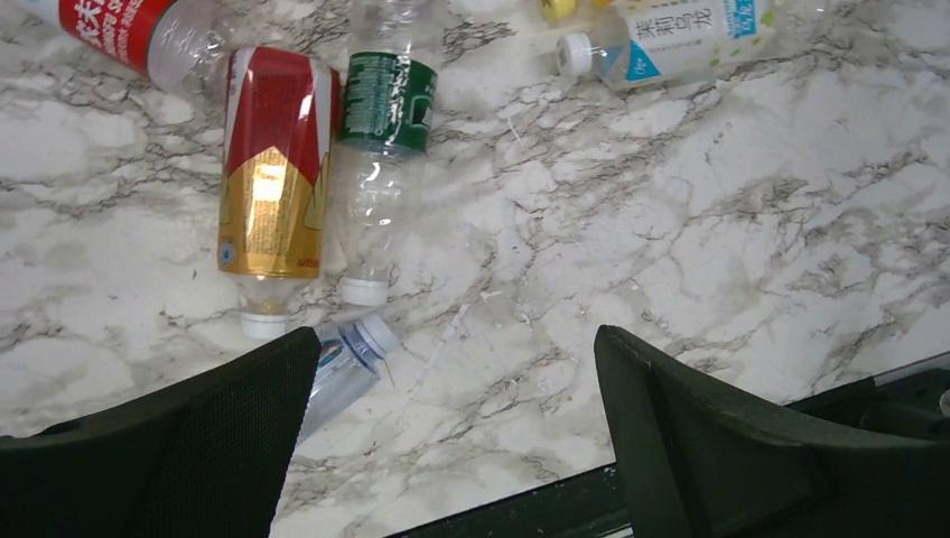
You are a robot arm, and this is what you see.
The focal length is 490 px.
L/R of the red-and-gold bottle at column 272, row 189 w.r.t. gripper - left
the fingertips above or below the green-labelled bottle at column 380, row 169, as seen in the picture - below
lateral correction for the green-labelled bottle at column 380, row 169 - left
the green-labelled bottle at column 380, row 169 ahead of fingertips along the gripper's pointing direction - 197 mm
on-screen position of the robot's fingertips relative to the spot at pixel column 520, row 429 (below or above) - above
